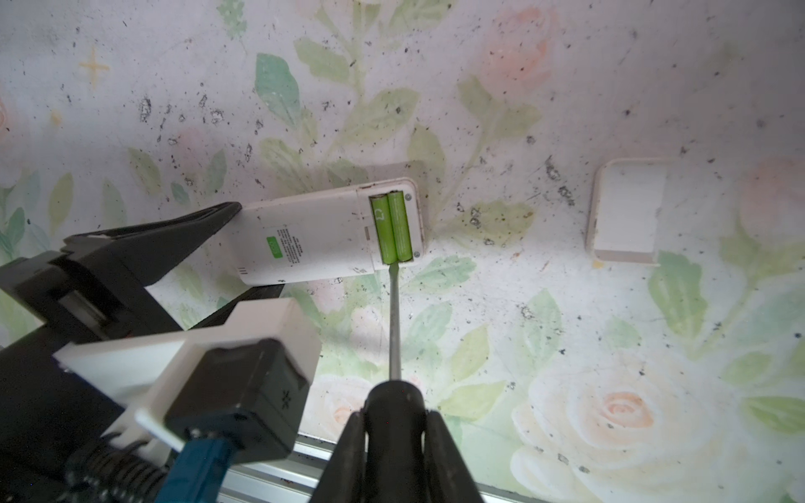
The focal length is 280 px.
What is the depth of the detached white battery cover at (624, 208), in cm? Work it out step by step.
Real size ~ 3.8 cm
Opposite edges: (592, 205), (659, 213)
Apparent size = sqrt((659 - 592)**2 + (213 - 205)**2) = 67 px
Depth = focal length * real size / apparent size = 280 * 3.8 / 67 = 15.9 cm
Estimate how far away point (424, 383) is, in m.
0.21
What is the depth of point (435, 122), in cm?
18.4
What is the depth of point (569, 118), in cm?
16.7
